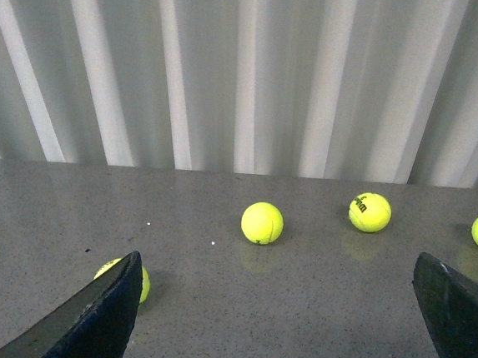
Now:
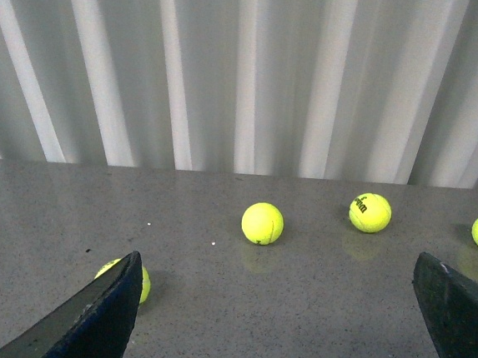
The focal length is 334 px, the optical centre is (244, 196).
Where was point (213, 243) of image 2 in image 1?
[212, 243]
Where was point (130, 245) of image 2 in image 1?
[130, 244]
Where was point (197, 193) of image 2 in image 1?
[196, 193]
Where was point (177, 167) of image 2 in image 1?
[176, 167]
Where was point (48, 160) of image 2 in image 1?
[48, 160]
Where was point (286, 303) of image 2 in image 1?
[286, 303]
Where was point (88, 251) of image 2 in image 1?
[87, 250]
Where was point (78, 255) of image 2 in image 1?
[78, 254]
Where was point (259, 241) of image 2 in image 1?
[258, 241]
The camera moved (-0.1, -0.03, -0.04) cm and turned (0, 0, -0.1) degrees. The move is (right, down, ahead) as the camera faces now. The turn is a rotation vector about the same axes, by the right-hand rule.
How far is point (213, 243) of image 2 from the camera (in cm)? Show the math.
Same point in image 1: (212, 243)
Lens distortion: small
Without the rotation = (212, 243) rotated by (0, 0, 0.1) degrees = (212, 243)
Shift in x = 212 - 213 = -1 px, too small to triangulate
Estimated depth ≈ 54.3 cm
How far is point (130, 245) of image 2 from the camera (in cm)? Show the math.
Same point in image 1: (130, 244)
Lens distortion: small
Without the rotation = (130, 244) rotated by (0, 0, 0.1) degrees = (130, 244)
Shift in y = 244 - 245 = -1 px, too small to triangulate
Estimated depth ≈ 52.9 cm
